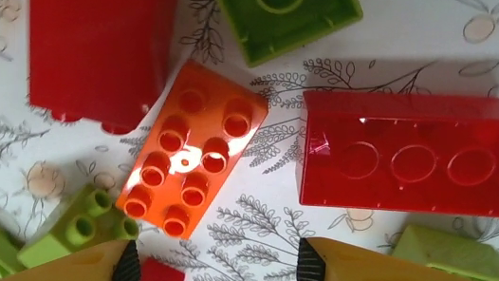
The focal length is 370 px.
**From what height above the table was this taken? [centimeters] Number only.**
12.1

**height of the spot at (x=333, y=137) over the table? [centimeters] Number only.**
2.1

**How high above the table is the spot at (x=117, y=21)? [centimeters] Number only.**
3.2

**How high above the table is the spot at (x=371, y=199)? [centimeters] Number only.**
2.1

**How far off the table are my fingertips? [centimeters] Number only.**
4.9

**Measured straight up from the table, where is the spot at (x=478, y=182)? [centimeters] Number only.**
2.3

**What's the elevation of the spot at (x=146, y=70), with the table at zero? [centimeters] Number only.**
2.9

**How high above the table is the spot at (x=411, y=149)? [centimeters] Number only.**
2.1

